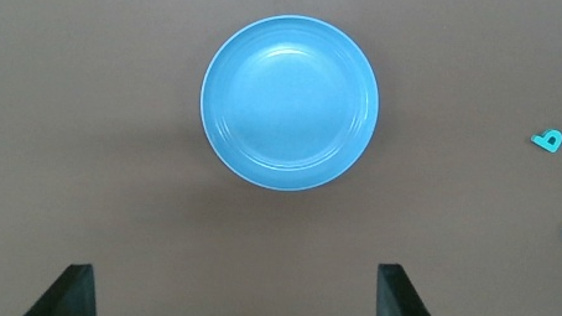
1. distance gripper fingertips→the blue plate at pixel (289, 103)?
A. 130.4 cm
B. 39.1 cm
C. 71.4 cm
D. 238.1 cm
B. 39.1 cm
